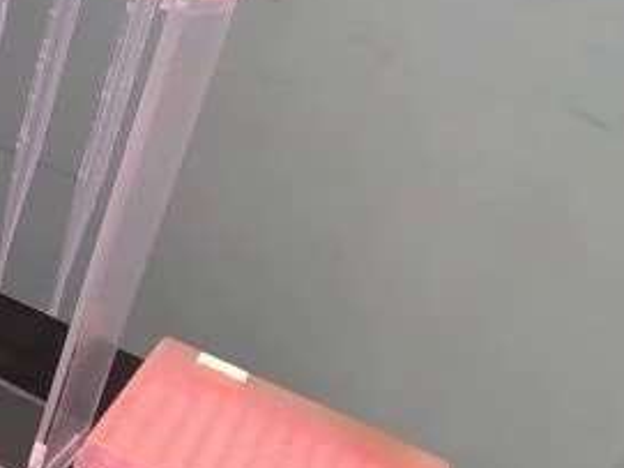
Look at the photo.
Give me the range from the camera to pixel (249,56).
Roughly 66.1 cm.
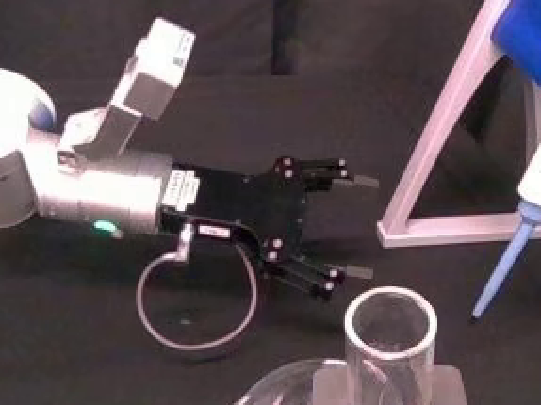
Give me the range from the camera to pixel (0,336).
Roughly 56.4 cm.
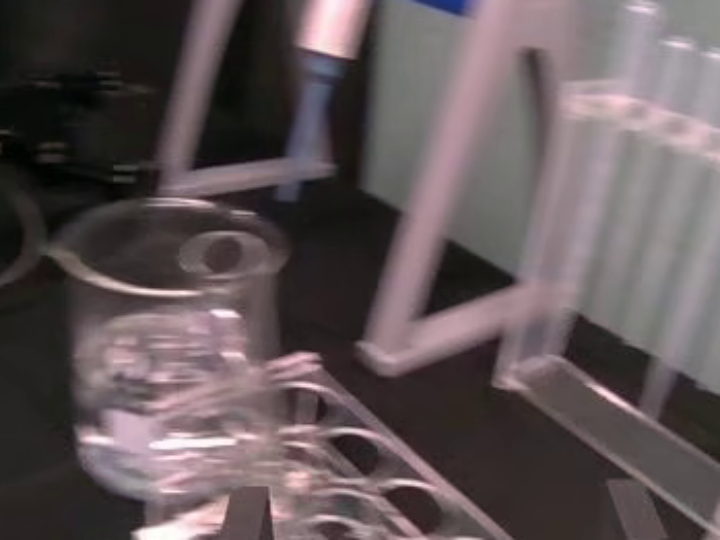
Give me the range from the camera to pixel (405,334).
Roughly 49.9 cm.
